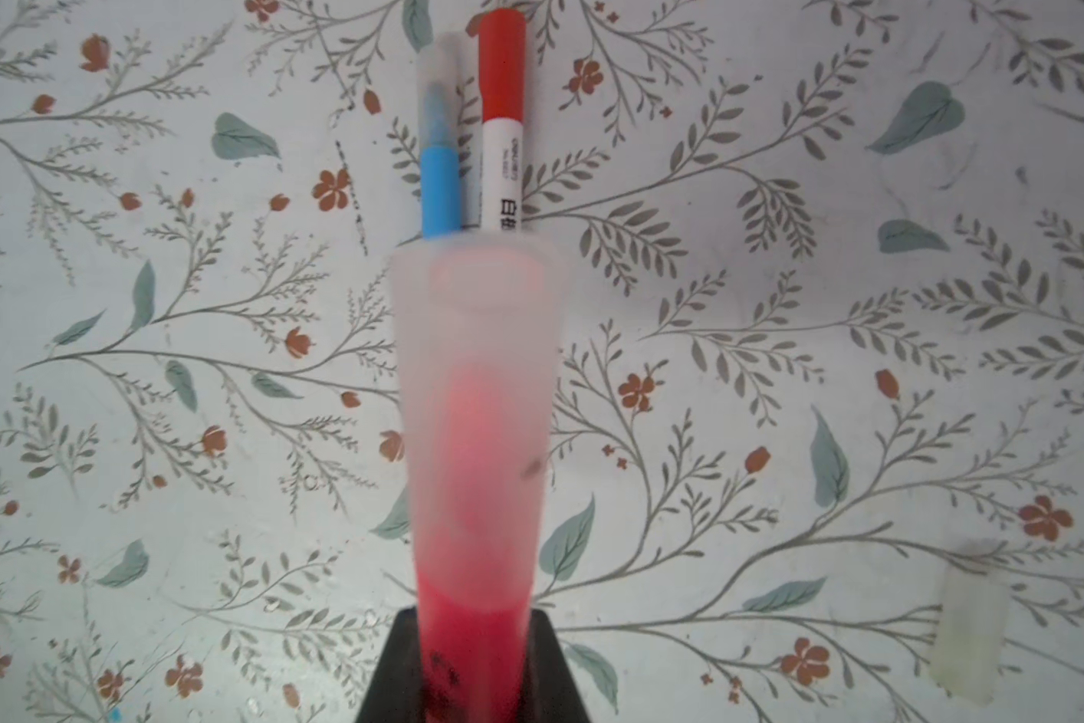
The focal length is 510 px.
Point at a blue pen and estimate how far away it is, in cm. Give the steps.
Location: (440, 57)
Edge pixels: (437, 37), (441, 235)
Size in the image = sqrt((441 - 437)^2 + (235 - 37)^2) = 198 px
Actual size: about 7.7 cm
Depth = focal length * actual size / size in the image = 510 * 7.7 / 198 = 19.8 cm
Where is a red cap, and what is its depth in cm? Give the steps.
Location: (501, 27)
Edge pixels: (500, 118), (503, 9)
Size in the image = sqrt((503 - 500)^2 + (118 - 9)^2) = 109 px
Actual size: about 3.7 cm
Depth = focal length * actual size / size in the image = 510 * 3.7 / 109 = 17.3 cm
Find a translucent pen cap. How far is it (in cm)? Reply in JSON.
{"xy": [440, 101], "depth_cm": 19.4}
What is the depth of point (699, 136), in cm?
19.0
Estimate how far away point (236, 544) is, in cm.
21.4
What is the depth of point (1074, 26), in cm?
17.4
